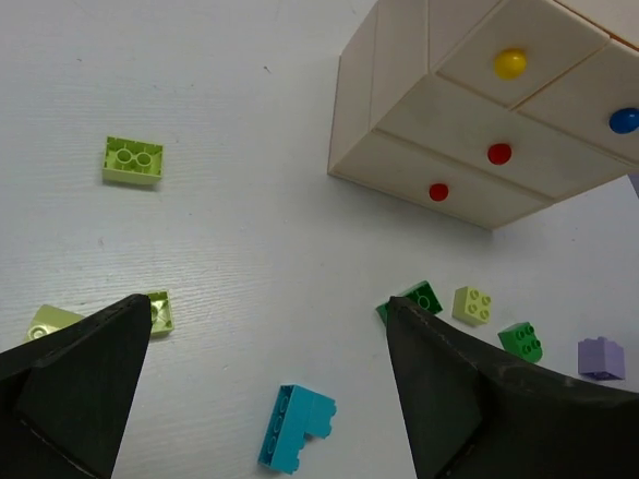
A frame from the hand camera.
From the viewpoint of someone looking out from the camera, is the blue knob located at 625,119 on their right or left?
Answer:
right
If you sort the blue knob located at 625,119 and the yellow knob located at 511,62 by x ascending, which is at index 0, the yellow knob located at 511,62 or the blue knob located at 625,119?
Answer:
the yellow knob
